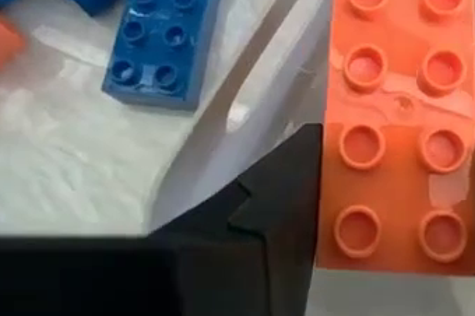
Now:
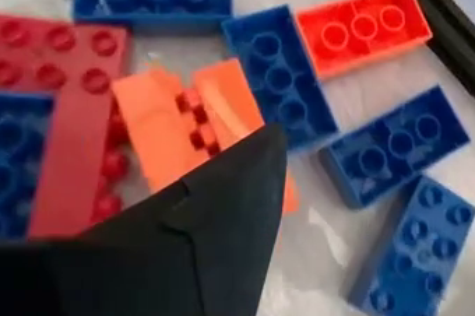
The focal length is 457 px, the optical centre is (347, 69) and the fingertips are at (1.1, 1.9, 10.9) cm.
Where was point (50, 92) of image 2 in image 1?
out of view
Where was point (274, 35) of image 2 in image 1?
out of view
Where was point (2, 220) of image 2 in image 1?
out of view
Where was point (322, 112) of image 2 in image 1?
out of view
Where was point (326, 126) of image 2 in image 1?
out of view
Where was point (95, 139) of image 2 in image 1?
out of view
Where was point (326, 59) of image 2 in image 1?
out of view
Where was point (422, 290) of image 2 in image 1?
[162, 43]
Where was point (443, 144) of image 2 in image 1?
out of view
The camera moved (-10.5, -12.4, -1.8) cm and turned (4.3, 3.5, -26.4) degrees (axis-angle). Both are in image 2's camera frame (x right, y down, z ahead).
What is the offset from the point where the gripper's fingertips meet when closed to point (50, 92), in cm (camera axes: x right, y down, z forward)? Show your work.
Match in image 1: out of view, so can't triangulate
Depth by eye ≈ 17.2 cm
Right of the camera = (x − centre x) × depth ÷ focal length = (50 − 347) × 17.2 ÷ 457 = -11.2 cm
Down from the camera = (y − centre y) × depth ÷ focal length = (92 − 69) × 17.2 ÷ 457 = 0.9 cm
Offset = (right, down, depth) − fingertips = (-11.2, 0.9, 17.2) − (1.1, 1.9, 10.9) = (-12.3, -1.0, 6.3) cm
Between the fingers? no
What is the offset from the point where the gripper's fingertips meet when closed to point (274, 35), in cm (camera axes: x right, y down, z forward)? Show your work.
Match in image 1: out of view, so can't triangulate
Depth by eye ≈ 20.5 cm
Right of the camera = (x − centre x) × depth ÷ focal length = (274 − 347) × 20.5 ÷ 457 = -3.3 cm
Down from the camera = (y − centre y) × depth ÷ focal length = (35 − 69) × 20.5 ÷ 457 = -1.5 cm
Offset = (right, down, depth) − fingertips = (-3.3, -1.5, 20.5) − (1.1, 1.9, 10.9) = (-4.4, -3.4, 9.6) cm
Between the fingers? no
